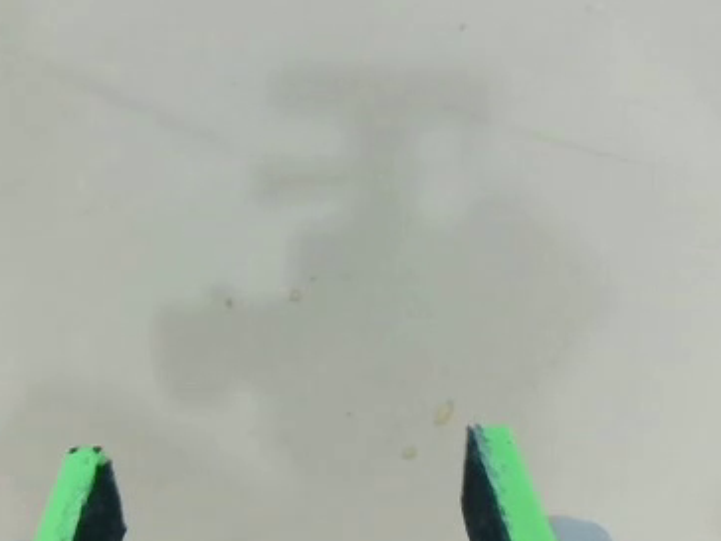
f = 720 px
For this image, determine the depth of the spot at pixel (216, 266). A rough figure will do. Looks like 28 cm.
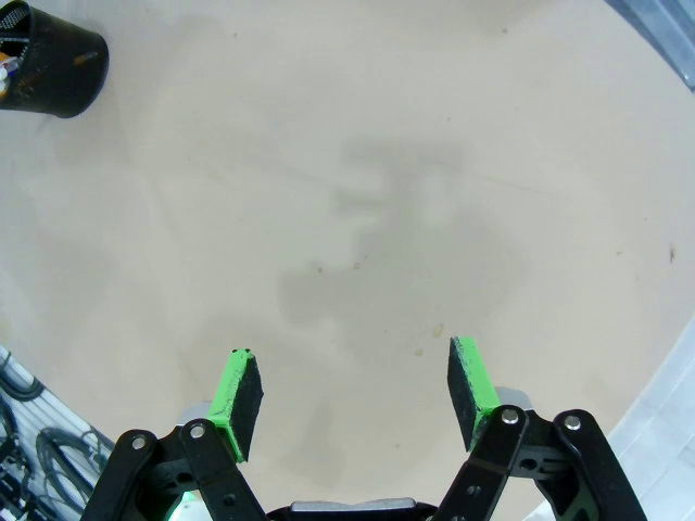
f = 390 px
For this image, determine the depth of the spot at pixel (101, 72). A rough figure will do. Looks like 25 cm.
